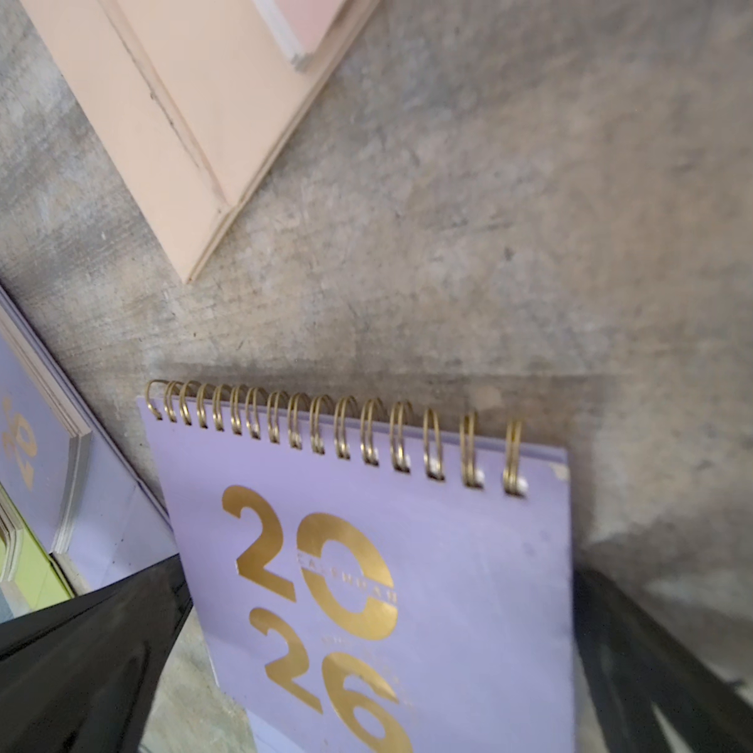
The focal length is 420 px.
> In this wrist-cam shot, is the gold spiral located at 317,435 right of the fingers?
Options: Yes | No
No
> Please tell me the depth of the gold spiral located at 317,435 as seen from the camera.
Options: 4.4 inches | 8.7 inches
4.4 inches
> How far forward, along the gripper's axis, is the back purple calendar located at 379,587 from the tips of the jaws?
0.5 inches
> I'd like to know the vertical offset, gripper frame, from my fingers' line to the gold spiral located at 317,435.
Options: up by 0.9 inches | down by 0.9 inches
up by 0.9 inches
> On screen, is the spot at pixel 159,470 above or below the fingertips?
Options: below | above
above
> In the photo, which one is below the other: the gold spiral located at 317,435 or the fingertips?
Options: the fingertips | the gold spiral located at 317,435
the fingertips
